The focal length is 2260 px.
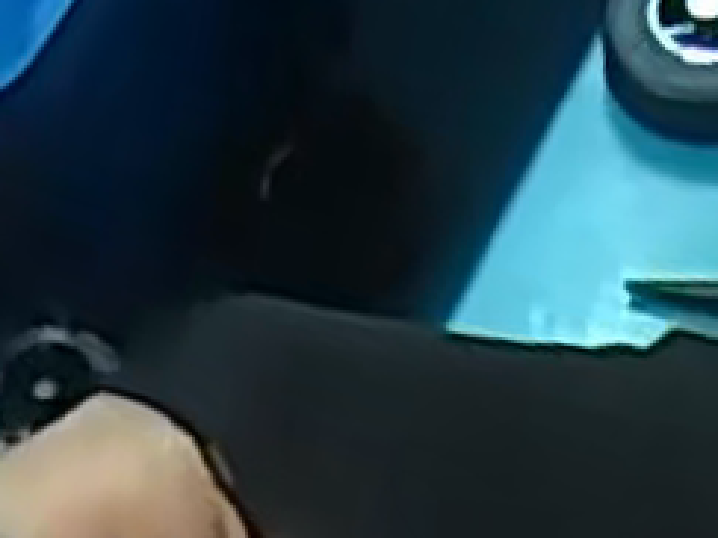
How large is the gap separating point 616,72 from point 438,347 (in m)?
0.112

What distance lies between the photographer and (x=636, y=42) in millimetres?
396

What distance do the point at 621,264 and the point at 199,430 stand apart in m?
0.127

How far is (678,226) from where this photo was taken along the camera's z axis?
0.392 metres

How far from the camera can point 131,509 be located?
0.281 metres

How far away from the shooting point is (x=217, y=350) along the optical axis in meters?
0.292

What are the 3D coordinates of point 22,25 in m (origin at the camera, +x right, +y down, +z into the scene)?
(-0.043, -0.031, 0.291)

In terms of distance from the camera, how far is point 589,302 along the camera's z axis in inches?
15.11

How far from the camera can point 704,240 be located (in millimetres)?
389

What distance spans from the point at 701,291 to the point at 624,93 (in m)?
0.042

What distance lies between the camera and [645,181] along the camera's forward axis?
400 mm

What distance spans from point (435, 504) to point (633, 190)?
0.433 ft

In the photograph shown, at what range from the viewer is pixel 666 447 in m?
0.291

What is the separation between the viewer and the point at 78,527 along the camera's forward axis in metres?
0.282

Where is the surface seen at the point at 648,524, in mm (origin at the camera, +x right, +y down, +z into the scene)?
(36, 32, 280)

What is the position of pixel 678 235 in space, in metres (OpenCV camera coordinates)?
(0.055, -0.006, 0.390)
